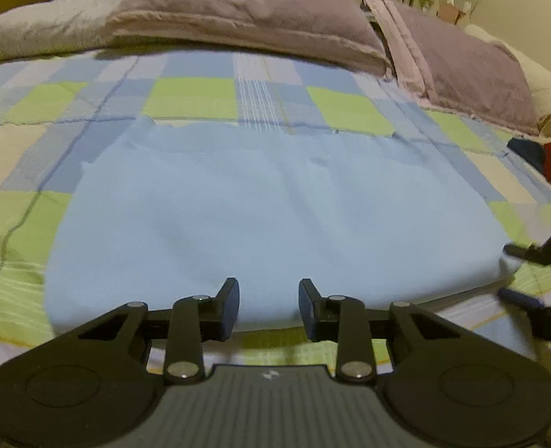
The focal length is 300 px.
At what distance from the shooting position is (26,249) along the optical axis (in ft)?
0.638

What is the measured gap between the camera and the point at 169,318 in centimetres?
9.0

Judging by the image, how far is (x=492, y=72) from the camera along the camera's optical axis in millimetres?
715

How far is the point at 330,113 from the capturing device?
18.70 inches

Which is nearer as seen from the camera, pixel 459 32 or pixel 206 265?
pixel 206 265

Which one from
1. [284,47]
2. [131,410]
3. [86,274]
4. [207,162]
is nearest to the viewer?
[131,410]

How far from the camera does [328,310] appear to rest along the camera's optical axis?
0.340 feet

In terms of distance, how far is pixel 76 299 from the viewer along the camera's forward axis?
16.1 centimetres

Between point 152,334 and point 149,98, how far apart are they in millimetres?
442

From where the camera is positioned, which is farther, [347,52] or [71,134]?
[347,52]

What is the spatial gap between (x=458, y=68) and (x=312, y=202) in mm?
804

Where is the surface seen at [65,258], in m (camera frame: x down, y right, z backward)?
(0.027, -0.159, -0.181)

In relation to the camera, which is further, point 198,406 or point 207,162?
point 207,162

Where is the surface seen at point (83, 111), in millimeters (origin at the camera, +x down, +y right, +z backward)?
(-178, -309, -374)

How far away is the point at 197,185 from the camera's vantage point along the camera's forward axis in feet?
0.885

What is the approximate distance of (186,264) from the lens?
20.2 centimetres

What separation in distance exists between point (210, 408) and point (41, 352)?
4.8 cm

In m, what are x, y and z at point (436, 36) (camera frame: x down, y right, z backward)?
(-0.596, 0.521, -0.698)

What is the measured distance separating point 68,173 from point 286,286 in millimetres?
274

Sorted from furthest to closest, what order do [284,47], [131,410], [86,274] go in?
1. [284,47]
2. [86,274]
3. [131,410]

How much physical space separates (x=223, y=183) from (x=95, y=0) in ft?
2.693

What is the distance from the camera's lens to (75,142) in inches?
12.58

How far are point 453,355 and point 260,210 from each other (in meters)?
0.214
